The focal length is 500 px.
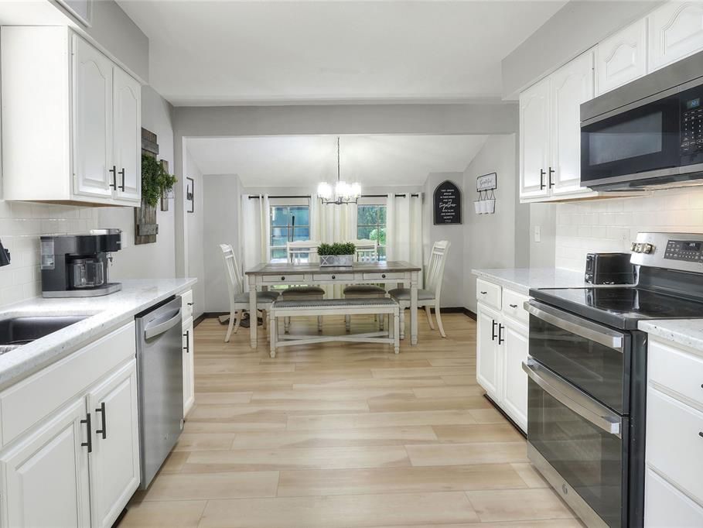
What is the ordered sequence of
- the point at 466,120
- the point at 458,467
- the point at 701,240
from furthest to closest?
the point at 466,120 > the point at 458,467 > the point at 701,240

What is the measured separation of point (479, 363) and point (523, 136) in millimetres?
1585

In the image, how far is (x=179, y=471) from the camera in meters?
2.48

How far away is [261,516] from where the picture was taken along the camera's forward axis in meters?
2.10

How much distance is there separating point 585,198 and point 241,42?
2.33 m

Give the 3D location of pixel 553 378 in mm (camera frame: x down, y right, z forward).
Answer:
(496, 872, 2171)

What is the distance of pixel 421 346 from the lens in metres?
5.06

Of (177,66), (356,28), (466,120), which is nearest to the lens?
(356,28)

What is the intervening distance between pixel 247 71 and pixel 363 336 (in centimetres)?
270

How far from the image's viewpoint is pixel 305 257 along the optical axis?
6.95 meters

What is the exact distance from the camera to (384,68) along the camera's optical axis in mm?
3704

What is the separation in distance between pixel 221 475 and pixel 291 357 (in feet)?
7.50

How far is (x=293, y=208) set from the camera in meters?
7.15

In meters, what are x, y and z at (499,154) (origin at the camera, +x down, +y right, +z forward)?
(-1.21, 1.63, 5.55)

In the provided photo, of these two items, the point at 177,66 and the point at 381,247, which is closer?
the point at 177,66

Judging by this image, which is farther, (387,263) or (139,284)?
(387,263)

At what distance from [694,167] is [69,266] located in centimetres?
265

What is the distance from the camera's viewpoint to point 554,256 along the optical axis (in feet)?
13.0

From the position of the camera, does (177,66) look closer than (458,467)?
No

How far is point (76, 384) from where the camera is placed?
1.59 meters

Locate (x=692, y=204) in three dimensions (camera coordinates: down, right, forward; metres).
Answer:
(-0.27, 1.54, 2.28)

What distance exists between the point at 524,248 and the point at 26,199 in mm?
4320

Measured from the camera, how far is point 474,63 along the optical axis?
12.1ft
